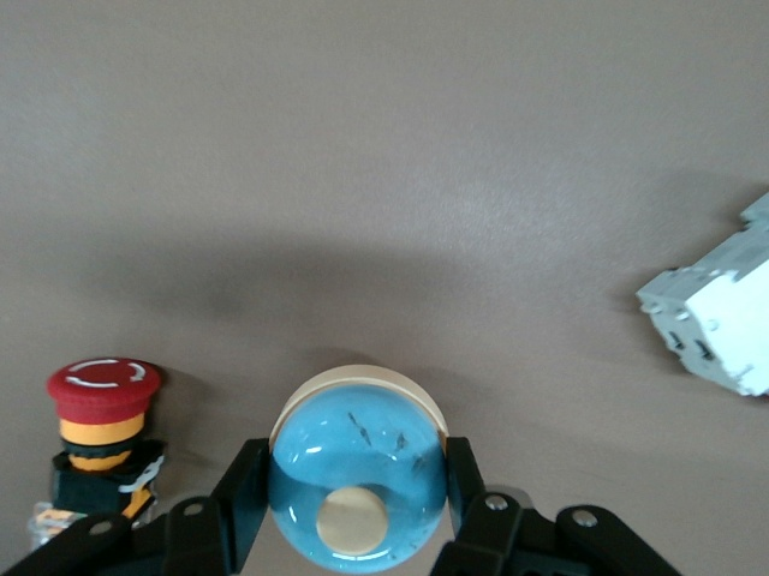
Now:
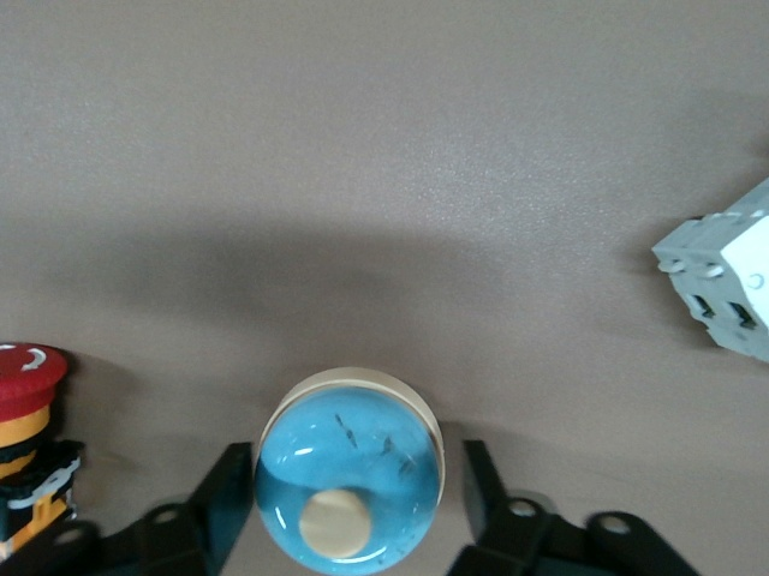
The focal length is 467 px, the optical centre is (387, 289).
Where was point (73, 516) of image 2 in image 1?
[155, 503]
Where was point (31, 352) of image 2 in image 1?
[132, 366]
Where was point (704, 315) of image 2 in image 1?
[677, 347]
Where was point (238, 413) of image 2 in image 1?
hidden
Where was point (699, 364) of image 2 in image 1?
[674, 386]
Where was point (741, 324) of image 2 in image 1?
[704, 357]
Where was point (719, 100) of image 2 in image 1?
[690, 176]
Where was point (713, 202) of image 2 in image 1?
[684, 257]
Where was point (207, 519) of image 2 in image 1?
on the gripper
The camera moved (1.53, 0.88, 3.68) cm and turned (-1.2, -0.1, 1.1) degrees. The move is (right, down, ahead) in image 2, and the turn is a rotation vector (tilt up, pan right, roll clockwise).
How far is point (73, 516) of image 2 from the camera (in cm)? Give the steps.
In image 1: (155, 503)
Lens distortion: small
Corrected for the turn = (155, 503) rotated by (1.2, 0.1, -1.1) degrees = (162, 495)
Shift in x = 162 - 73 = 89 px
Pixels from centre = 162 - 387 = -225 px
Depth = (focal length * move right - pixels from centre * move ahead) / shift = (467 * 1.53 - (-225) * 3.68) / 89 = (714.51 - (-828)) / 89 = 1542.51 / 89 = 17.3 cm
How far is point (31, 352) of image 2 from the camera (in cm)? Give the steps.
In image 1: (132, 366)
Lens distortion: small
Corrected for the turn = (132, 366) rotated by (1.2, 0.1, -1.1) degrees = (135, 361)
Shift in x = 135 - 31 = 104 px
Pixels from centre = 135 - 387 = -252 px
Depth = (focal length * move right - pixels from centre * move ahead) / shift = (467 * 1.53 - (-252) * 3.68) / 104 = (714.51 - (-927.36)) / 104 = 1641.87 / 104 = 15.8 cm
